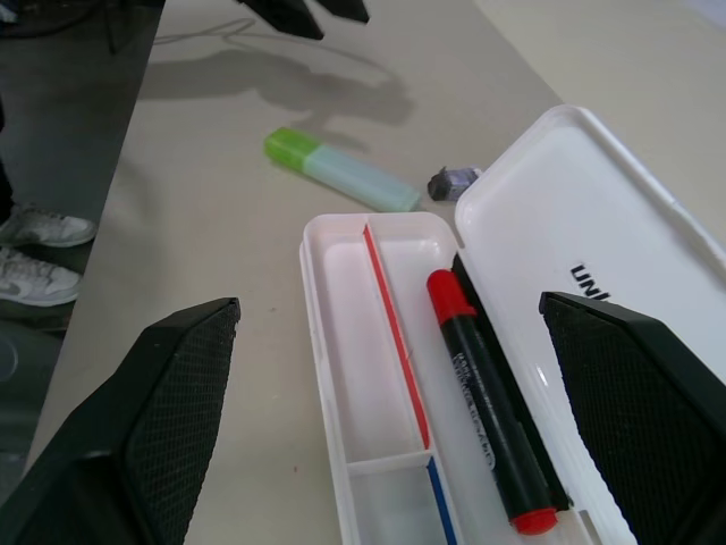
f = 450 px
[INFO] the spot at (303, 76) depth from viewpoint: 0.394 m
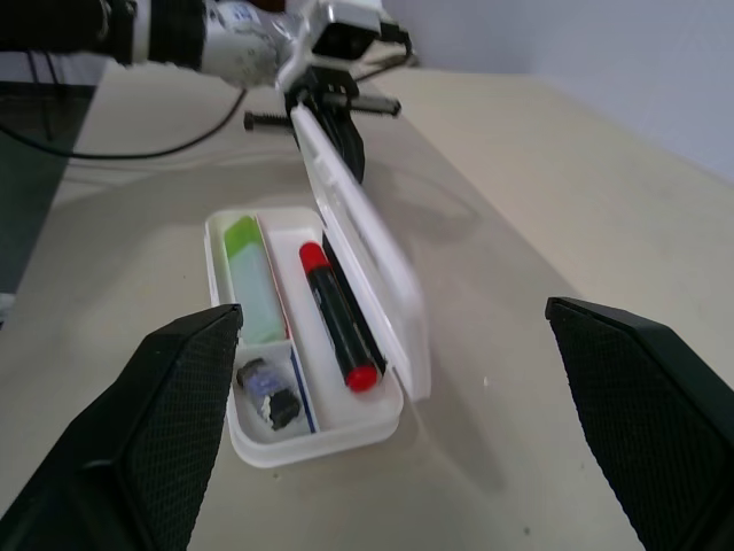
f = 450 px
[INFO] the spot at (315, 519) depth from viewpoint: 0.193 m
